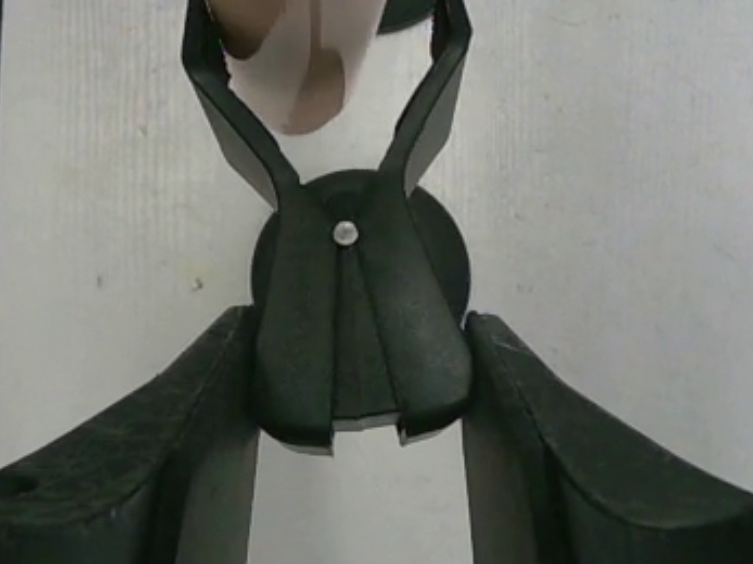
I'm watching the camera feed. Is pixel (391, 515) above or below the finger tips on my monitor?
below
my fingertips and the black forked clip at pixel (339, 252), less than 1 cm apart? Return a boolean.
false
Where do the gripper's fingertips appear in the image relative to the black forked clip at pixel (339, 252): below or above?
below
